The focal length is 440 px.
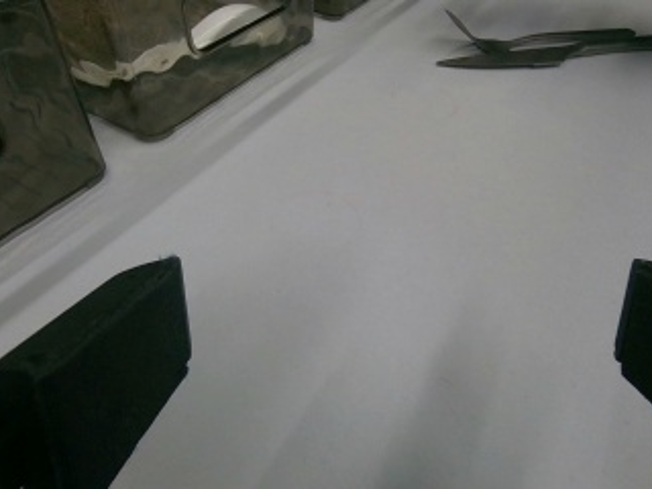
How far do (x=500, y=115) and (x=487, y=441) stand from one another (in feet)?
0.643

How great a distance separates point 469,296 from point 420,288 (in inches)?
0.78

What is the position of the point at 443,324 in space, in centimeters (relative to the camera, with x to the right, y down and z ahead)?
(4.4, 3.0, 16.4)

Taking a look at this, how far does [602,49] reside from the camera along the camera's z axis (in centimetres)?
32.4

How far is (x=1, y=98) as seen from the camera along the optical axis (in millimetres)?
156

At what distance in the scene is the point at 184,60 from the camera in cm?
21.3

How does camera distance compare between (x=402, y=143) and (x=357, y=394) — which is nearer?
(x=357, y=394)

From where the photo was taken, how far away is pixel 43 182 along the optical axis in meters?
0.182

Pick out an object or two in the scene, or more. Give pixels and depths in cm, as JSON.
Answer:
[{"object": "fork", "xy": [542, 39], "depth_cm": 32.8}]

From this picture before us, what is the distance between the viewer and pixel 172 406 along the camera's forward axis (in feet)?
0.464

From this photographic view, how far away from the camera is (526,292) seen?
0.175 metres

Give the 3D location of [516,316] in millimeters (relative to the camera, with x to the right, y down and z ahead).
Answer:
(75, 28, 167)

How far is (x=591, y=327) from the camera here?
165 mm

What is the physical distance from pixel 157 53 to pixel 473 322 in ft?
0.575

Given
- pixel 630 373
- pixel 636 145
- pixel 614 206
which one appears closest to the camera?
pixel 630 373

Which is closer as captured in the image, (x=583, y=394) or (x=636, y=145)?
(x=583, y=394)

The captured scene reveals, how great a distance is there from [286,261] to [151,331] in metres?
0.106

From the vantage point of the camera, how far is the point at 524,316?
16.7cm
